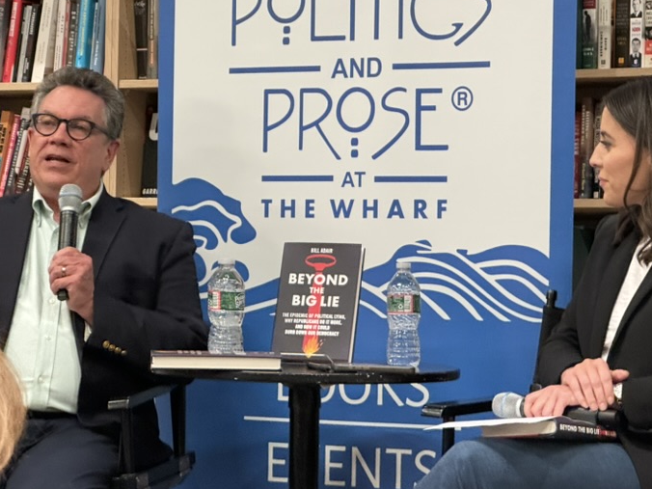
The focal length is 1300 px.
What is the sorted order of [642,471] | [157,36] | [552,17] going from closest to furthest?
[642,471] < [552,17] < [157,36]

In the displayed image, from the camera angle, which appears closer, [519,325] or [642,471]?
[642,471]

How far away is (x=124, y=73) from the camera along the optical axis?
3.98 m

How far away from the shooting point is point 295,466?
2869 millimetres

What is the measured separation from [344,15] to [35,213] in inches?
35.8

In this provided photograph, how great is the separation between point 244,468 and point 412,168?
879 mm

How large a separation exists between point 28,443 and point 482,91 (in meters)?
1.34

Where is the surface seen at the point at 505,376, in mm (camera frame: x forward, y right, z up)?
(3113, 431, -317)

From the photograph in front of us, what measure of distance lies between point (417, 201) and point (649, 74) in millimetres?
822

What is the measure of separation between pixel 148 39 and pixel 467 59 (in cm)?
123

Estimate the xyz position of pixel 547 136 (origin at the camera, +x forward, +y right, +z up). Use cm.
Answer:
(309, 53, 26)

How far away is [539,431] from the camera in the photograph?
2445 millimetres

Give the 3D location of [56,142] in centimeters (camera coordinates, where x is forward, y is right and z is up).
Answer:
(315, -65, 25)

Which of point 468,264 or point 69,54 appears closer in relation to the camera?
point 468,264

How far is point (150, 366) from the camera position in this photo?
2821 mm

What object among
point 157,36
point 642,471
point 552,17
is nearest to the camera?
point 642,471

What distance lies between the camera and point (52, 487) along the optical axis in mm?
2722

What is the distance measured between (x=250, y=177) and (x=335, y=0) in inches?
19.6

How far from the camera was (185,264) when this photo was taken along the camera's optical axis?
315 cm

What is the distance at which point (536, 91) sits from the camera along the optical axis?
310cm

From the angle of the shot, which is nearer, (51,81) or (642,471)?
(642,471)

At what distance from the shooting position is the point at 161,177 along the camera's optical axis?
3455 millimetres

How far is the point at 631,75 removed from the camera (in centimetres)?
358
